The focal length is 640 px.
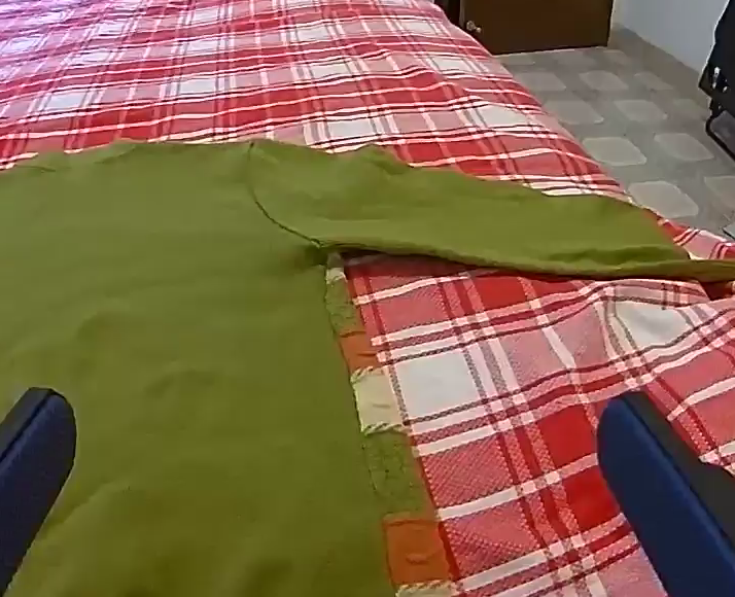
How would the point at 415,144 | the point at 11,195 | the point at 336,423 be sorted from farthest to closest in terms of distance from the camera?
1. the point at 415,144
2. the point at 11,195
3. the point at 336,423

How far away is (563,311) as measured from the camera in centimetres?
40.4

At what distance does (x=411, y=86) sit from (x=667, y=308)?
397mm

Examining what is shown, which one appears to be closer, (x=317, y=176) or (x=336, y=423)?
(x=336, y=423)

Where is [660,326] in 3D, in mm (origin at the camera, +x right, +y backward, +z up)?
(194, -392, -23)

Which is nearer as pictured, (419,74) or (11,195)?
(11,195)

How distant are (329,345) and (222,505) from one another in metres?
0.122

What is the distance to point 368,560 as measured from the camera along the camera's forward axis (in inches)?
11.17

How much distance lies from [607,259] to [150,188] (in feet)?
1.188

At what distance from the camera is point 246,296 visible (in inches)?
16.03

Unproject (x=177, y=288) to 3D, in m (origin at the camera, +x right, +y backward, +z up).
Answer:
(-0.125, -0.408, 0.005)

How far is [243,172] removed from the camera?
1.675 ft

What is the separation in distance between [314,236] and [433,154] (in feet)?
0.556

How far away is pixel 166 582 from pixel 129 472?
6.4 centimetres

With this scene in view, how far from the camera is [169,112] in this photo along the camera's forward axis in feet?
2.067

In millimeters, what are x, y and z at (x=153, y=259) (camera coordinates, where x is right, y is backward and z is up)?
(-149, -427, 25)

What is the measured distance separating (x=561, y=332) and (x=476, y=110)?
0.330 meters

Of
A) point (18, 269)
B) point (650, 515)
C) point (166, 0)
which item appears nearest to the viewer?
point (650, 515)

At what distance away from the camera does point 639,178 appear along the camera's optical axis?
5.828 feet

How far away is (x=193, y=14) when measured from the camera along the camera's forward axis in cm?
93.1

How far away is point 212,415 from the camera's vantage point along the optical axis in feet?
1.105

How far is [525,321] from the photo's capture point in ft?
1.312

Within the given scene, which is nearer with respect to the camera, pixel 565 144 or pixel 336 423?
pixel 336 423
